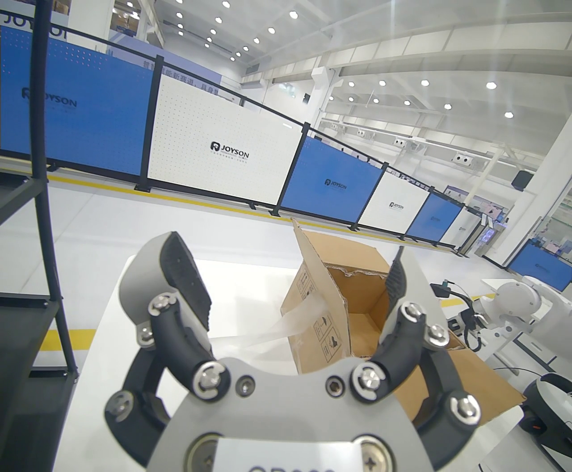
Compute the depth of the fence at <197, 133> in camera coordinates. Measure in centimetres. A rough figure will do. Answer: Around 207 centimetres
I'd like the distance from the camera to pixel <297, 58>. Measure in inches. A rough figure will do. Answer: Around 269 inches
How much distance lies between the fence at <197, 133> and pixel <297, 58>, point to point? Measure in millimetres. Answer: Around 6894 millimetres
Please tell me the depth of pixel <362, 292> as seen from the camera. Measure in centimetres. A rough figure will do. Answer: Around 60 centimetres
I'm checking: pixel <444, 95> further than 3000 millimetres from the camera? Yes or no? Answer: Yes
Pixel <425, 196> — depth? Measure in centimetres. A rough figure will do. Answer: Around 398 centimetres
